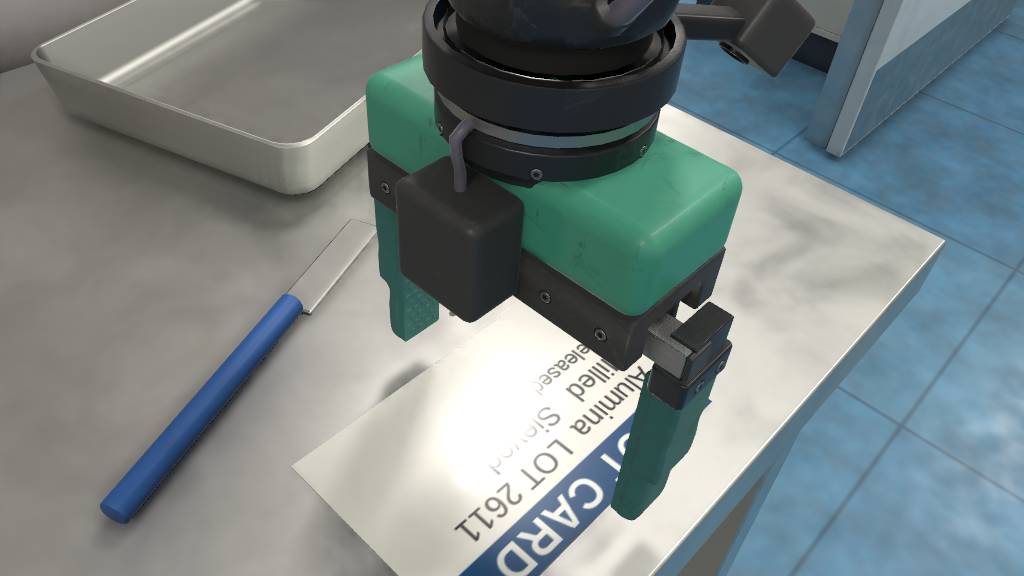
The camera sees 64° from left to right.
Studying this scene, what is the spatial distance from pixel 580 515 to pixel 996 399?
1.475 metres

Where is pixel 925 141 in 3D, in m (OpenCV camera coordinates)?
(1.086, -0.385, 2.134)

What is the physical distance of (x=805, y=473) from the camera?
1355 millimetres

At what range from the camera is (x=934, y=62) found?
2.254 metres

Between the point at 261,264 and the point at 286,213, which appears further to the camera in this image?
the point at 286,213

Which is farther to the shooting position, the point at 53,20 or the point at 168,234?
the point at 53,20

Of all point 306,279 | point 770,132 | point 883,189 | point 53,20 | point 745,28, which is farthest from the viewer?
point 770,132

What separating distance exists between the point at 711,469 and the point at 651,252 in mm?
163

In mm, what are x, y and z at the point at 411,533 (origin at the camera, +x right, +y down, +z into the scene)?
(-37, 91, 303)

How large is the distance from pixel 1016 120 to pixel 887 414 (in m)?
1.268

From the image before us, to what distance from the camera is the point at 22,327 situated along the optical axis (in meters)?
0.365

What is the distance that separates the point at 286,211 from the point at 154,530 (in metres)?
0.189

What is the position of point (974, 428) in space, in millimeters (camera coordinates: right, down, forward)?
(824, 250, 1446)

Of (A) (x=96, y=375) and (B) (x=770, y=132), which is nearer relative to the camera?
(A) (x=96, y=375)

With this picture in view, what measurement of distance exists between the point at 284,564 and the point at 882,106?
2137 mm

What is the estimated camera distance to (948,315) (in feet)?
5.430

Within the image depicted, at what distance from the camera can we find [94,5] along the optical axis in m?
0.559

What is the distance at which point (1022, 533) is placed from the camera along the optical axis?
1297 mm

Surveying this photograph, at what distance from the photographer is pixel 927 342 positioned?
1.595 metres

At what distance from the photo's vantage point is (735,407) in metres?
0.356

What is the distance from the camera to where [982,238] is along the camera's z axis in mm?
1847

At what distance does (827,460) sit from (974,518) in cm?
23.6

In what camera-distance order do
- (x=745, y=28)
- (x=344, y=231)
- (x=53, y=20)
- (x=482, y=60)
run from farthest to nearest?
(x=53, y=20) → (x=344, y=231) → (x=745, y=28) → (x=482, y=60)
